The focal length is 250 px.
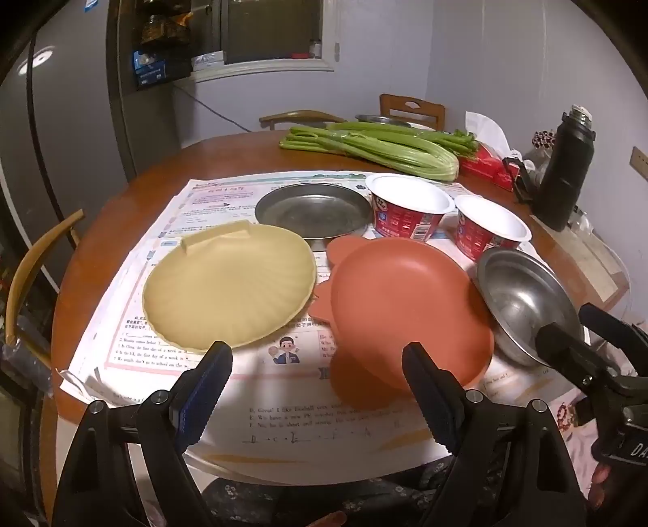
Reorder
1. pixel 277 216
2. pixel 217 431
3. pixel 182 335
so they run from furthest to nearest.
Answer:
pixel 277 216 > pixel 182 335 > pixel 217 431

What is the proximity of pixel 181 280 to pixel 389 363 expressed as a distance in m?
0.194

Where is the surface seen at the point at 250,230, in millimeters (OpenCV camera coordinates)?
(-71, -48, 246)

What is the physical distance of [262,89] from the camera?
42.55 inches

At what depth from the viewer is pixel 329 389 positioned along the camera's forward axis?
15.7cm

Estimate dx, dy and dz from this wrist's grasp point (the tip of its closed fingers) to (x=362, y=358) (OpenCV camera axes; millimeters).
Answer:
(28, 18, 24)

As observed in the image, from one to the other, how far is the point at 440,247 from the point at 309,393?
0.223 metres

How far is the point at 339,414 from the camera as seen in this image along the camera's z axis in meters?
0.145

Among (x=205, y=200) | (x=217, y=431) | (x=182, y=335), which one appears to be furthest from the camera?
(x=205, y=200)

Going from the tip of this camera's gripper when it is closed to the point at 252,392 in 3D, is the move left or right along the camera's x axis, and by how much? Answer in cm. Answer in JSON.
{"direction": "left", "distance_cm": 4.5}

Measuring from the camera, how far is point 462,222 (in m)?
0.248

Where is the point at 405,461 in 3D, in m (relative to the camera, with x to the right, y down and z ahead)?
(0.055, 0.117, 0.120)

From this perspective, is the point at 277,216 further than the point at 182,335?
Yes

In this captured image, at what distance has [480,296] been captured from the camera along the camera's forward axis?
7.26 inches

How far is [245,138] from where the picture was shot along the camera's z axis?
2.093ft

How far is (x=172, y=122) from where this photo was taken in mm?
1023

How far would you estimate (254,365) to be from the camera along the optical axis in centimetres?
16.8

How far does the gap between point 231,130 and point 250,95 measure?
247 millimetres

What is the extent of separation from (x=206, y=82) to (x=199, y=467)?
1.570 meters

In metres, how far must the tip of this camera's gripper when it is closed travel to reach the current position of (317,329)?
0.061

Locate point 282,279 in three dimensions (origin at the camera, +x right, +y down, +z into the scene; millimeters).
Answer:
(-32, 2, 213)

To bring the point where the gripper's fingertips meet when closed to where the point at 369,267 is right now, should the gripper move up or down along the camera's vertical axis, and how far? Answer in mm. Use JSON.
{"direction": "up", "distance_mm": 43}

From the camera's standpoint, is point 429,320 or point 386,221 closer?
point 429,320

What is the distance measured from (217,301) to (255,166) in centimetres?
34.4

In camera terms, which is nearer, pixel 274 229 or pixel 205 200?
pixel 274 229

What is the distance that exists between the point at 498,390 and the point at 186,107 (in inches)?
64.84

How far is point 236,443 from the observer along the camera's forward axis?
4.97 inches
